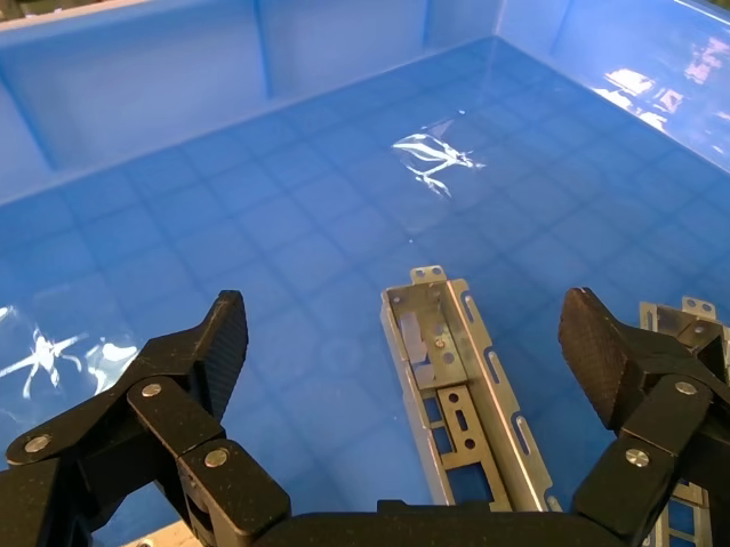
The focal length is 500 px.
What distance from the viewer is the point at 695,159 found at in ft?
0.985

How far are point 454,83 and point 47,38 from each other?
236 millimetres

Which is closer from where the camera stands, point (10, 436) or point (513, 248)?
point (10, 436)

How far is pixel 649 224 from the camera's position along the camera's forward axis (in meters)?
0.265

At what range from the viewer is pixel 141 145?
0.916 ft

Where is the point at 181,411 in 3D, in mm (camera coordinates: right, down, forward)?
(-36, 27, 98)

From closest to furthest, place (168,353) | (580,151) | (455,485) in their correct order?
(168,353)
(455,485)
(580,151)

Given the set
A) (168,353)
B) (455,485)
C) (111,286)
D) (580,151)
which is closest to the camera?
(168,353)

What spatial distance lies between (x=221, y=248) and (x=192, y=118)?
91 millimetres

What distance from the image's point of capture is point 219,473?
81 millimetres

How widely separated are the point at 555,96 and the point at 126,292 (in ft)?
0.962

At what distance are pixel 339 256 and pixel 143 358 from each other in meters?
0.134

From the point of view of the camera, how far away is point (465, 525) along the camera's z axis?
0.068 metres

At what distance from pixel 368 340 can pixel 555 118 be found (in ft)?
0.686

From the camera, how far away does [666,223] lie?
26.5cm

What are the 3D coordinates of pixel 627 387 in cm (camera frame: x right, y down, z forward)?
(6.3, 2.7, 11.7)

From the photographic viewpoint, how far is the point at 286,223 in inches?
10.07

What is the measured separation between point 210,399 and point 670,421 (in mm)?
100

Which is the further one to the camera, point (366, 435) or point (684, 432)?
point (366, 435)

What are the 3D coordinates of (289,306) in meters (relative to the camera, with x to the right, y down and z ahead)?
(-0.034, 0.015, 0.224)

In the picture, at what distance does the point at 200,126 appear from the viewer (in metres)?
0.292

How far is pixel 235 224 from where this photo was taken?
25.4 centimetres

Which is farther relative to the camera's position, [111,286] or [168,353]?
[111,286]
